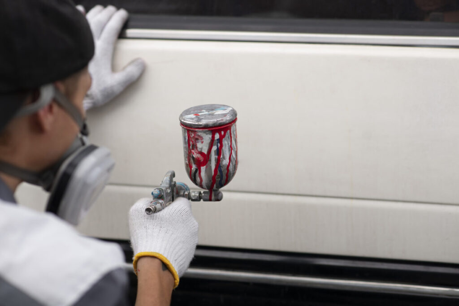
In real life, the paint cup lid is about 84mm long.
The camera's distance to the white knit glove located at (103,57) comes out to 1243mm.
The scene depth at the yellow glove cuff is 1098mm.
